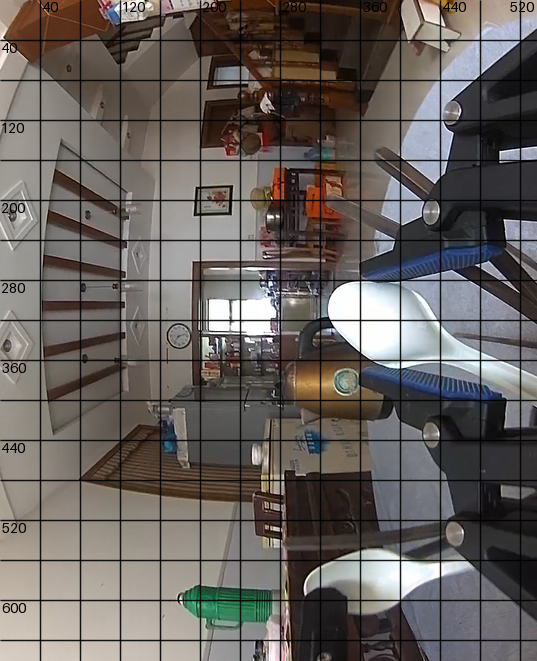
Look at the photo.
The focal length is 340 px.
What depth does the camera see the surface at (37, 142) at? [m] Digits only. 1.89
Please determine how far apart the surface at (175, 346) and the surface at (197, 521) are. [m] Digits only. 3.06
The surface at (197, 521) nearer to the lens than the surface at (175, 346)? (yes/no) yes
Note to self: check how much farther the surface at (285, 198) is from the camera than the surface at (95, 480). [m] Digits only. 1.34
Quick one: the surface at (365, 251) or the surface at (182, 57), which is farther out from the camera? surface at (182, 57)
